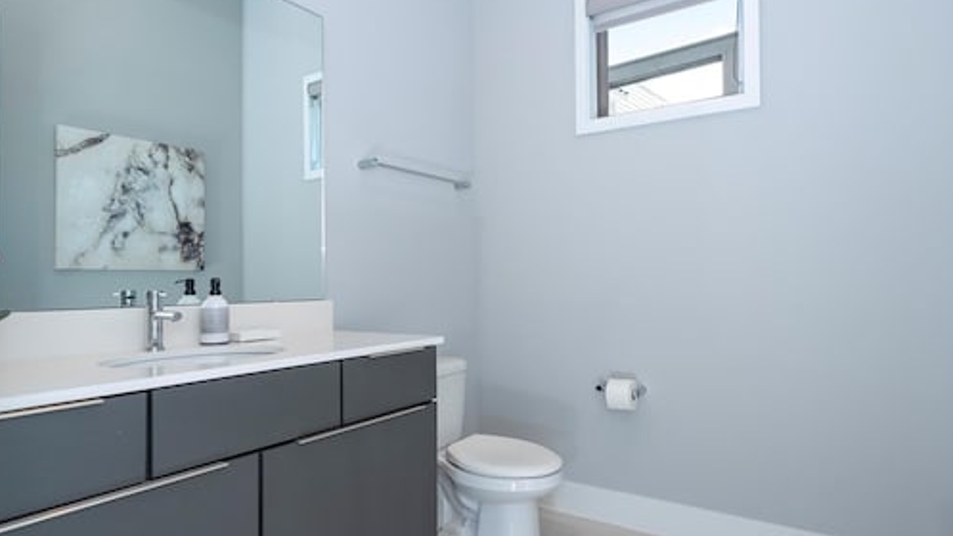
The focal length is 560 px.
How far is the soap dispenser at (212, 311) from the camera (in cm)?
168.2
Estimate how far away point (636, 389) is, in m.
2.432
